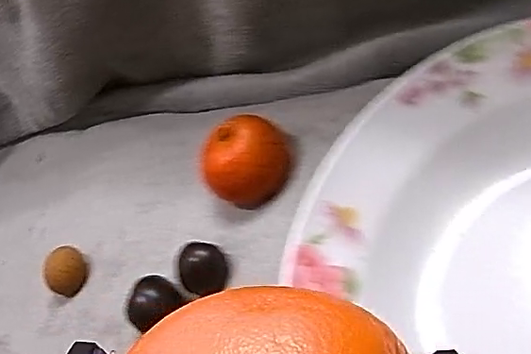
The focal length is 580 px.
Scanning this photo from bottom to top, which of the dark fruit at x=199, y=265 or the tangerine at x=246, y=155 do you reach last?
1: the tangerine
2: the dark fruit
Answer: 1
If you read the image row by row starting at the top edge, which of the tangerine at x=246, y=155 or the dark fruit at x=199, y=265 comes up first?
1: the dark fruit
2: the tangerine
Answer: 2
